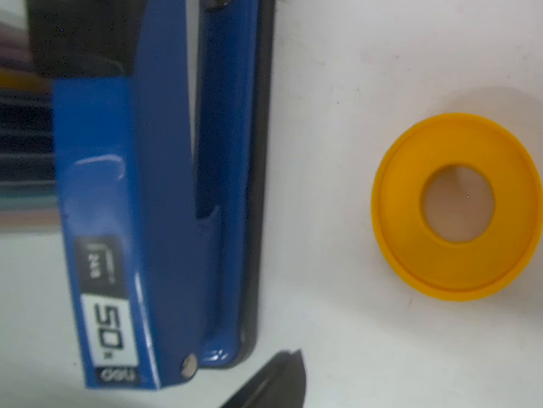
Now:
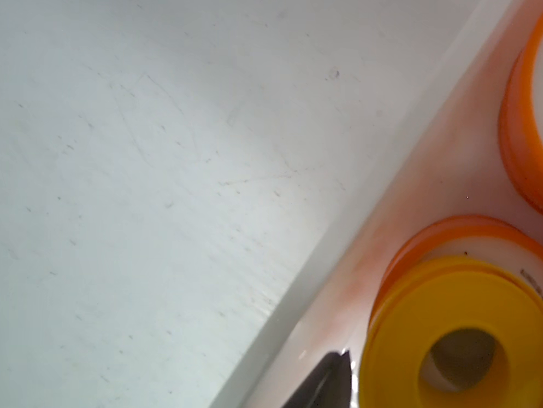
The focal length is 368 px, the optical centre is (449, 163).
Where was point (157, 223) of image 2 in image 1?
out of view
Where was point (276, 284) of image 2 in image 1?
out of view
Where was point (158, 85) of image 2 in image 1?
out of view
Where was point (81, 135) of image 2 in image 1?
out of view
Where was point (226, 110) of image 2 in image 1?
out of view
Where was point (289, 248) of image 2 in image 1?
out of view
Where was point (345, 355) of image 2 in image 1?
on the gripper
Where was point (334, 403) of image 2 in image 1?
on the gripper
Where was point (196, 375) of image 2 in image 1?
out of view
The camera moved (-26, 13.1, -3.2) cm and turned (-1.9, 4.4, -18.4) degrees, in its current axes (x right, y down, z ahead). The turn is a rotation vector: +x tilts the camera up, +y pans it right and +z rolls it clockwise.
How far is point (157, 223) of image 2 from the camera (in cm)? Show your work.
Same point in image 1: out of view, so can't triangulate
Depth ≈ 13.7 cm
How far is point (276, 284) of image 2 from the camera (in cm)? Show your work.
Same point in image 1: out of view, so can't triangulate
Depth ≈ 13.9 cm
